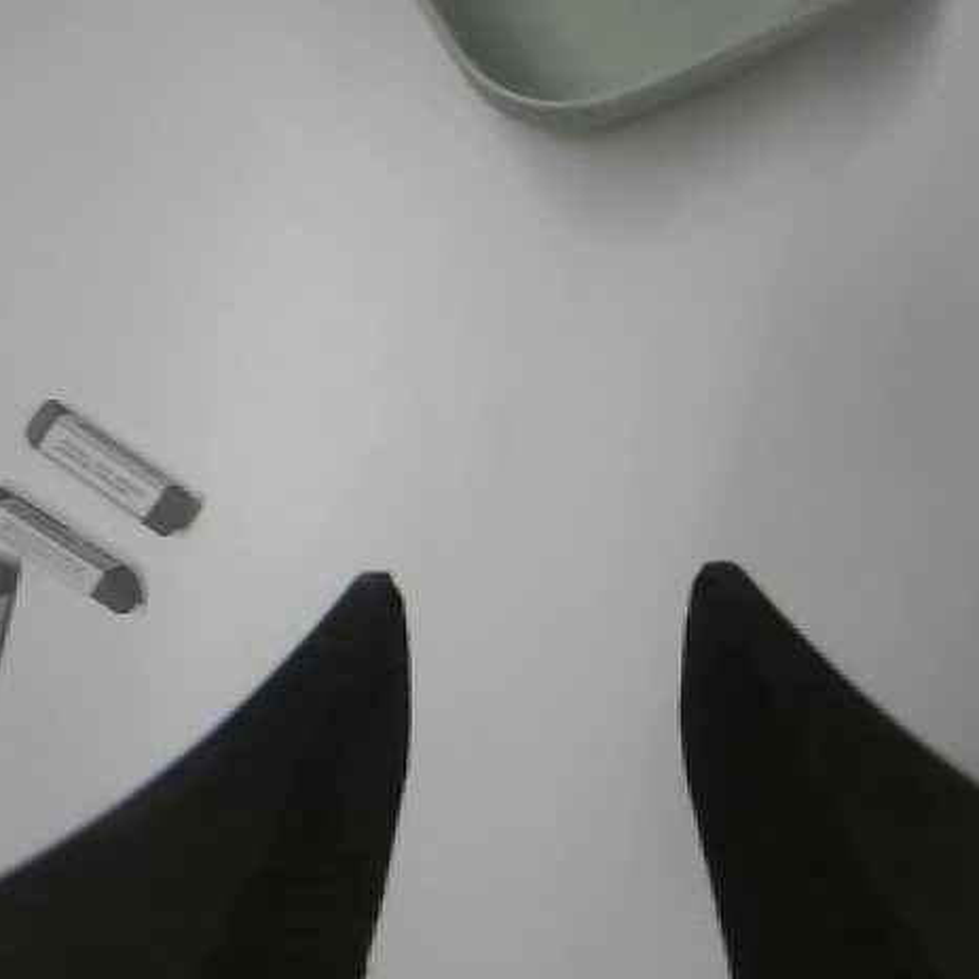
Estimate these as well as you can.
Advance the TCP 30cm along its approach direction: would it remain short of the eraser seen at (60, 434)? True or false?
false
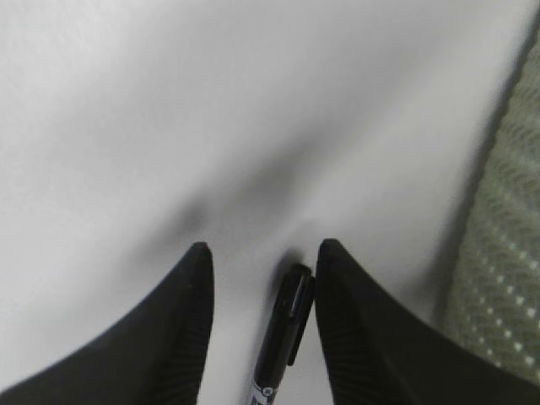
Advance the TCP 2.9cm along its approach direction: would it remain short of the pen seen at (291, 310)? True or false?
false
